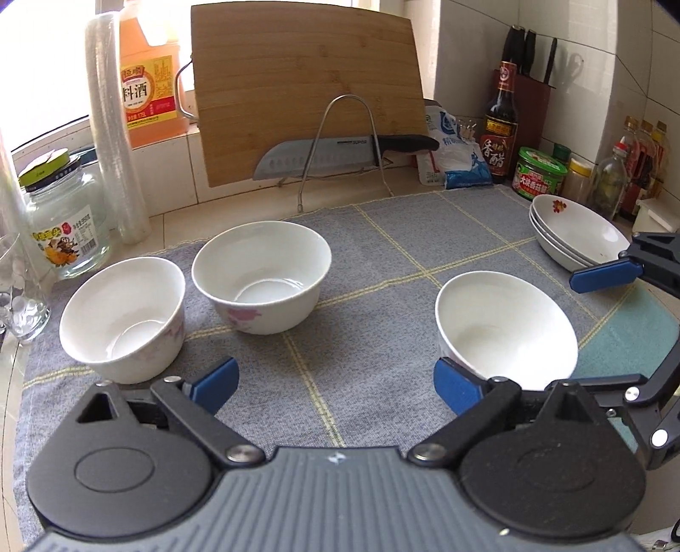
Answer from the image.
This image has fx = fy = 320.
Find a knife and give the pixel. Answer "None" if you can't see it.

(340, 155)

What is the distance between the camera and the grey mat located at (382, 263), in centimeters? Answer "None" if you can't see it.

32.8 cm

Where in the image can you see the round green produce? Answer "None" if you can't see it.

None

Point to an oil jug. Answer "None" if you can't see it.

(148, 80)

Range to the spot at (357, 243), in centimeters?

35.1 cm

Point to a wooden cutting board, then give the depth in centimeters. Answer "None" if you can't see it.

(306, 88), 35.9 cm

